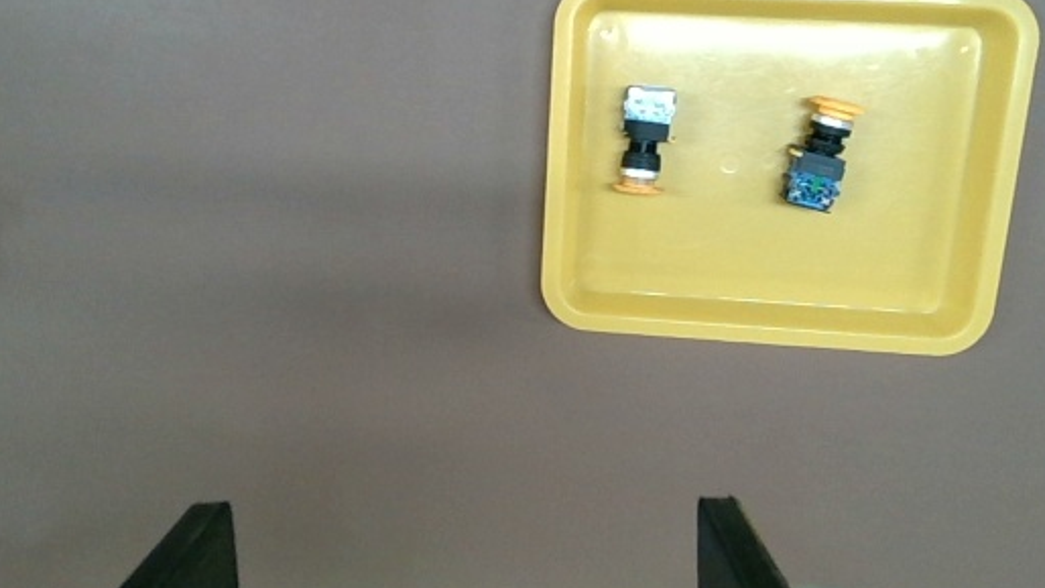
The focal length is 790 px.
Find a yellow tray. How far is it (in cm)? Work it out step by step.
Pixel: (891, 273)
Edge pixels: (550, 149), (1015, 174)
Size in pixels = sqrt((1015 - 550)**2 + (174 - 149)**2) = 466 px
Physical size ~ 33.0 cm
Depth = focal length * physical size / size in pixels = 790 * 33.0 / 466 = 55.9 cm
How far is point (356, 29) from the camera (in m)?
0.61
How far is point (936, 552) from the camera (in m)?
0.64
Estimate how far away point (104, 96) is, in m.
0.64
